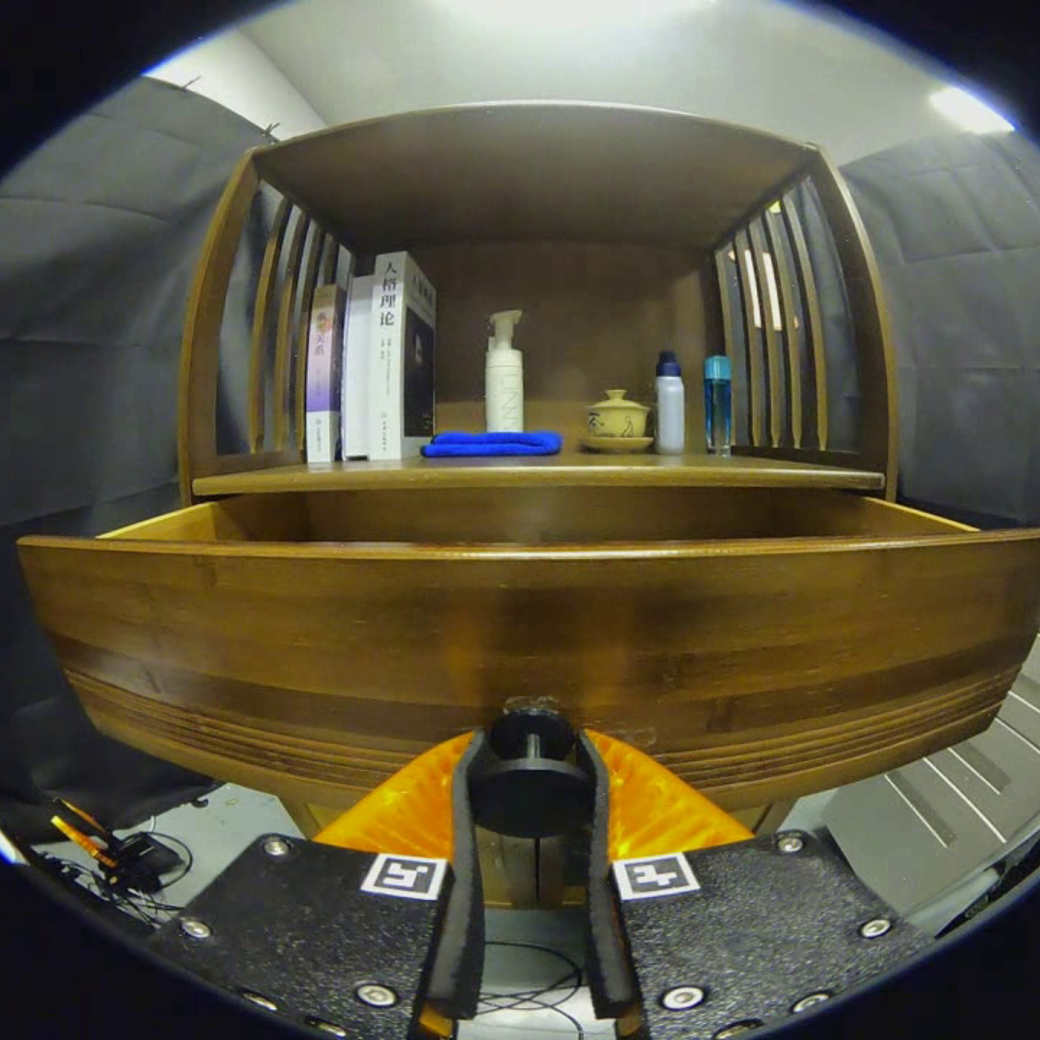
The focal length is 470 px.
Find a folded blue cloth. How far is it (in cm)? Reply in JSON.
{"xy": [493, 444], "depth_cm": 48.2}
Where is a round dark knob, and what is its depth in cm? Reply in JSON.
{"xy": [530, 780], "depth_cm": 11.2}
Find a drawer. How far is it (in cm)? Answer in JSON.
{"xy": [539, 634], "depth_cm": 14.4}
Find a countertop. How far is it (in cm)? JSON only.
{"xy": [780, 471], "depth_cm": 28.5}
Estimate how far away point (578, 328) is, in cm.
58.6
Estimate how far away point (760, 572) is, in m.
0.14
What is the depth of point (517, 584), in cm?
14.1
